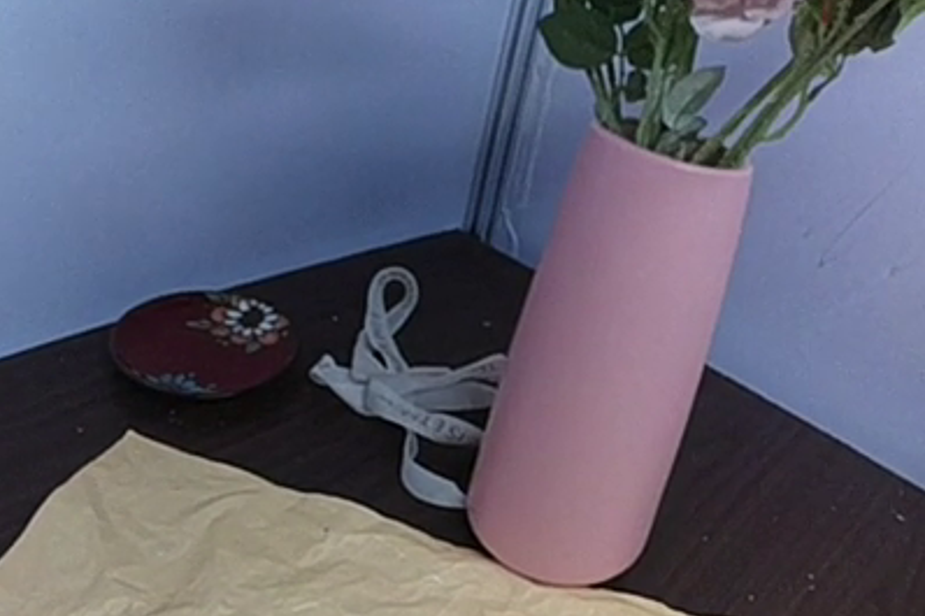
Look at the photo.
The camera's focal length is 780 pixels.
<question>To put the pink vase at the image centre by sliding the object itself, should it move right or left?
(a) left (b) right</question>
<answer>a</answer>
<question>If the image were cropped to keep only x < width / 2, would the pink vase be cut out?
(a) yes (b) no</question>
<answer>a</answer>
